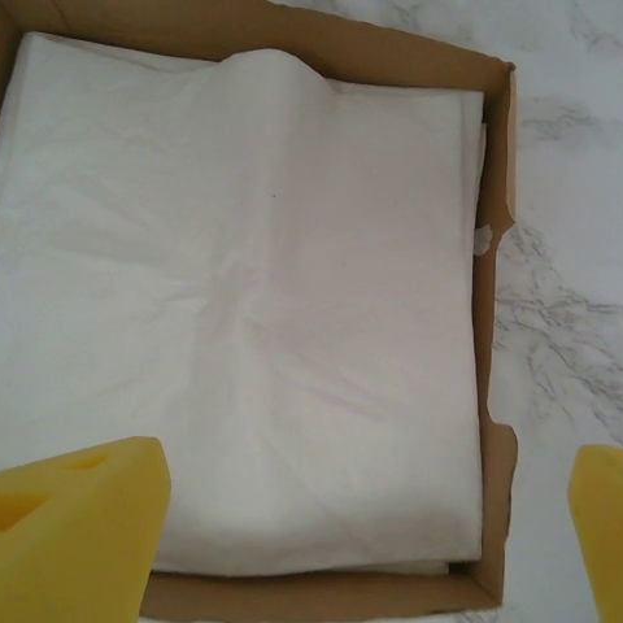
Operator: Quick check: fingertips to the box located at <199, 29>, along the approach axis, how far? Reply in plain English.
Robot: For the fingertips to be even with the box located at <199, 29>, the arm must advance 15.8 centimetres.
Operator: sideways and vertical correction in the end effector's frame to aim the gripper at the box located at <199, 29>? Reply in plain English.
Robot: The alignment correction needed for the box located at <199, 29> in the end effector's frame is 7.0 centimetres to the left and 7.1 centimetres up.
